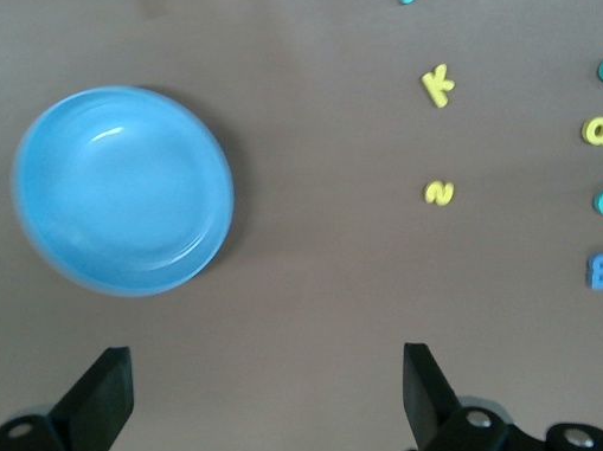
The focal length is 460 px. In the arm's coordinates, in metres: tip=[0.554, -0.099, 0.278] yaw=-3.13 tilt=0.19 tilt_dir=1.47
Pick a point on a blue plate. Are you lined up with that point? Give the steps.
Blue plate: pixel (124, 195)
Where the gripper would land: (293, 165)
Gap right in the image ≈ -0.161 m
Gap up in the image ≈ -0.025 m
Image right, in the arm's axes = (cos(yaw), sin(yaw)) = (cos(-3.13), sin(-3.13)) = (-1.000, -0.012)
Image up, in the arm's axes = (-sin(yaw), cos(yaw)) = (0.012, -1.000)
Move = gap right × image right + gap up × image up = -0.161 × (-1.000, -0.012) + (-0.025) × (0.012, -1.000) = (0.161, 0.027) m
Target = tip + move = (0.554, -0.099) + (0.161, 0.027) = (0.715, -0.072) m
Length of the move = √(0.161² + 0.027²) = 0.163 m
Lined up (within 0.02 m)? 0.163 ≥ 0.02, so no
